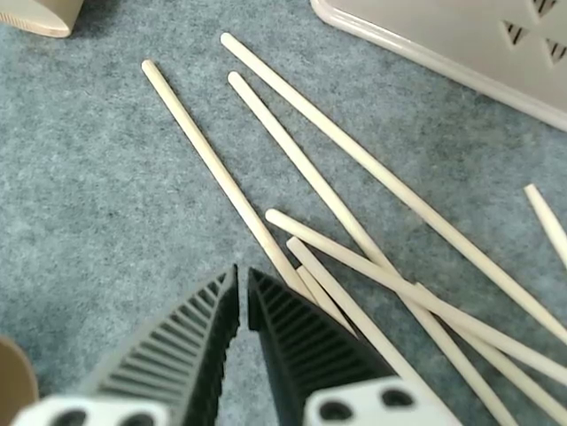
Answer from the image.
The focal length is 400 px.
Q1. Estimate, in the real 3D scene, the distance from the spot at pixel (483,178) to the spot at pixel (410,335). Give it in centimeters. Round it.
A1. 7 cm

Q2. So how far is the spot at pixel (116,284) from the spot at pixel (418,343)? Give it in centimeters. Round it.
A2. 13 cm

Q3. Tell me how far into the scene the spot at pixel (116,284) sits, measured from the camera. Give it in centimeters. Round it.
A3. 17 cm

Q4. So how far away from us is the spot at pixel (114,380) in this picture? Give it in centimeters. Round it.
A4. 8 cm

